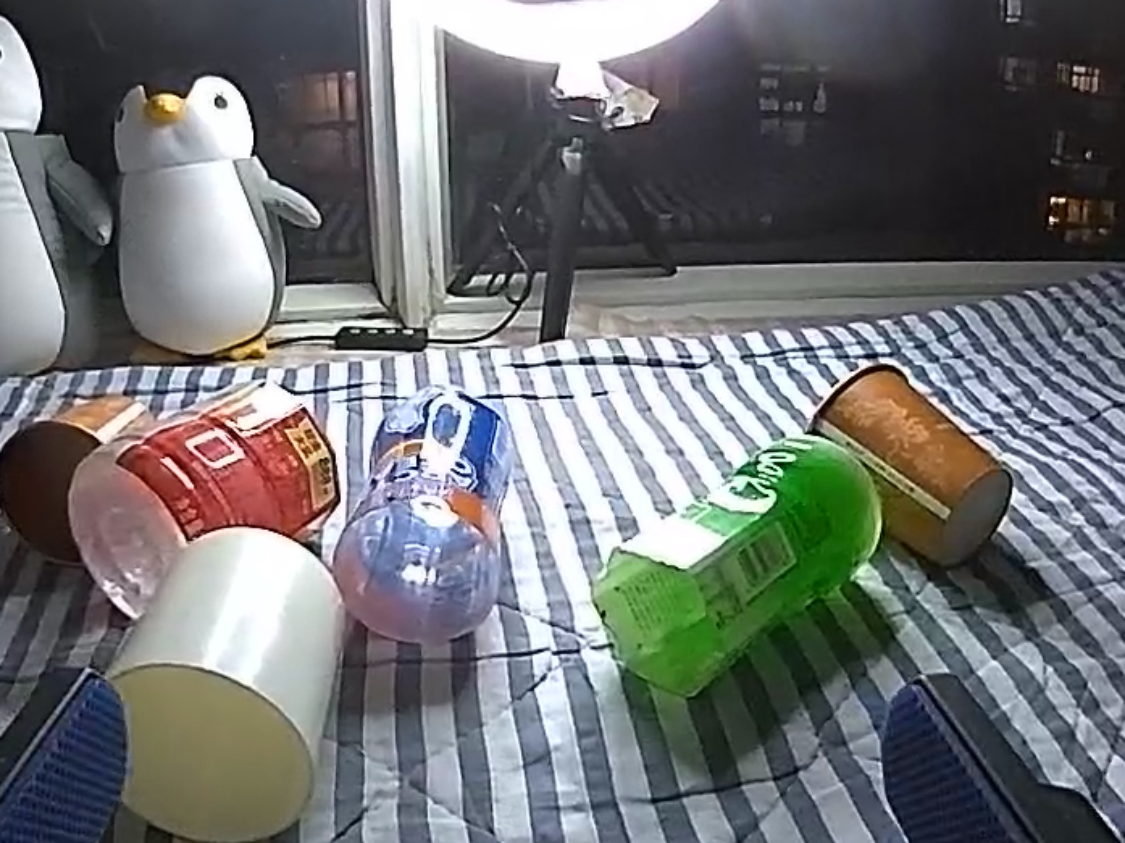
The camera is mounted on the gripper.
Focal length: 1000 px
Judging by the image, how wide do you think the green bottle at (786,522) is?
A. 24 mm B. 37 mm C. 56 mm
C
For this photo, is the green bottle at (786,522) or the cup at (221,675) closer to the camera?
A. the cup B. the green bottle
A
